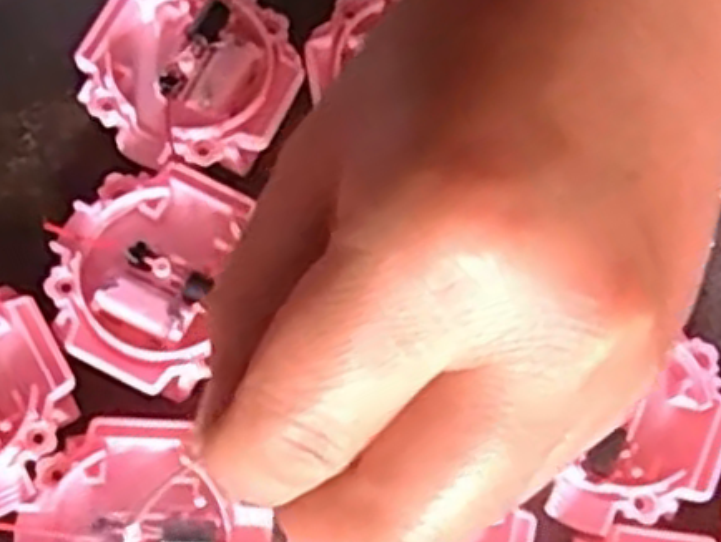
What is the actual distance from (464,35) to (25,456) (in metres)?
0.133

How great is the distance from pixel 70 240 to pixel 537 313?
13.2 centimetres

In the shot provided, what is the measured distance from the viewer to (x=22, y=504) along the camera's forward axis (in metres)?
0.234

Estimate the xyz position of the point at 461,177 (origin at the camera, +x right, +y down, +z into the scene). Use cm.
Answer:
(1.4, -1.3, 15.7)

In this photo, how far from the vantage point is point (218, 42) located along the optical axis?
270 mm

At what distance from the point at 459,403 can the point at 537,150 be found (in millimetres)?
39

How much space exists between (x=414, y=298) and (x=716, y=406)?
0.431 feet

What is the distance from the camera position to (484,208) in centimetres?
15.6

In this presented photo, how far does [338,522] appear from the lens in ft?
0.592

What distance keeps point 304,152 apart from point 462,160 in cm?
5.3

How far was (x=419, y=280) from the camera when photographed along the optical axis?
0.516ft

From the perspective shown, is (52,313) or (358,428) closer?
(358,428)

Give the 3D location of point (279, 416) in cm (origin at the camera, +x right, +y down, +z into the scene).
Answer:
(-1.3, 2.3, 16.7)

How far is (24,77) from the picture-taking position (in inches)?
11.02

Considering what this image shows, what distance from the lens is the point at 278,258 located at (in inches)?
7.97

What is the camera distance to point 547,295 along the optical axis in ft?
0.525

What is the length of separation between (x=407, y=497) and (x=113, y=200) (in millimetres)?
119

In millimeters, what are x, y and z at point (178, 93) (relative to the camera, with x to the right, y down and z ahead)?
(-45, -43, 265)

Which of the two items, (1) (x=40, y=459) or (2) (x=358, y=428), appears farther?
(1) (x=40, y=459)

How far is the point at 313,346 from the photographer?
6.47 inches
